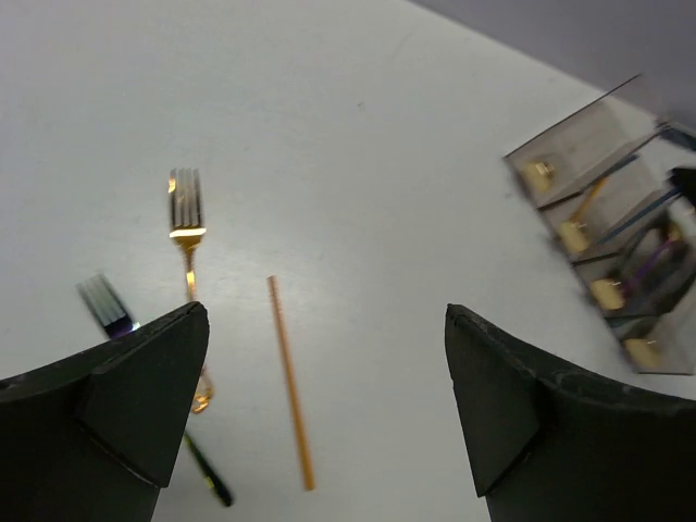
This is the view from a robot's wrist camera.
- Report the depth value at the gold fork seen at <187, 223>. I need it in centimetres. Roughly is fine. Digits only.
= 37
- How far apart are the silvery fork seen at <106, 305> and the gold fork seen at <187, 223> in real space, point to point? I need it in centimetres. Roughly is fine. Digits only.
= 9
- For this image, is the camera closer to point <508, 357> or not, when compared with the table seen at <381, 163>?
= Yes
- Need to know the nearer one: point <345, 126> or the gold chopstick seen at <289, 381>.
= gold chopstick seen at <289, 381>
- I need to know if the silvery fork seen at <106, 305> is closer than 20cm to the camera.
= No
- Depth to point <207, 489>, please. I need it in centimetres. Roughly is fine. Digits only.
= 34
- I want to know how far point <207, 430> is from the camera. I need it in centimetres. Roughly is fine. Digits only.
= 35
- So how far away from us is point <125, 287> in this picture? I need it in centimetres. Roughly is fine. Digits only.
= 35
